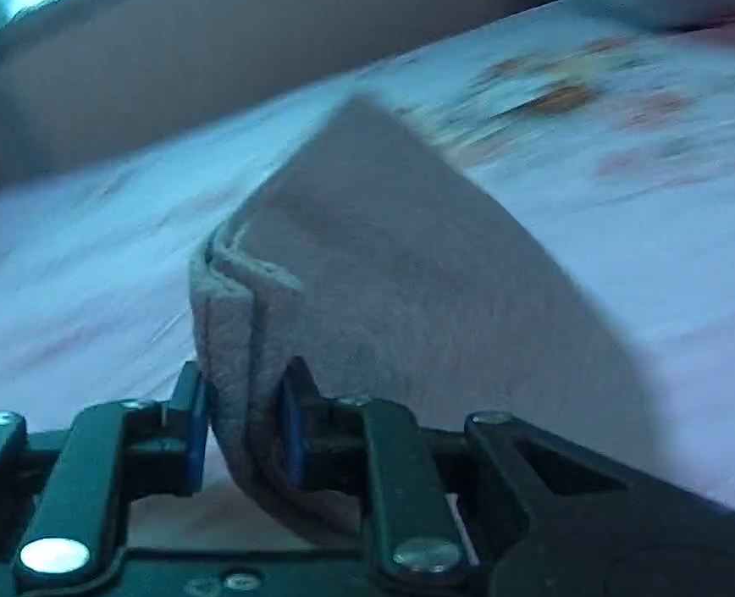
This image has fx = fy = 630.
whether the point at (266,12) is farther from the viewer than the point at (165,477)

yes

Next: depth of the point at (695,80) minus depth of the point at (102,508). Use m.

about 0.552 metres

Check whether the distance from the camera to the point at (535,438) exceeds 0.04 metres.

yes

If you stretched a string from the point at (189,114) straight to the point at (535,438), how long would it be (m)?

about 1.785 metres

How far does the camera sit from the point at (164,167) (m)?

about 1.073 metres

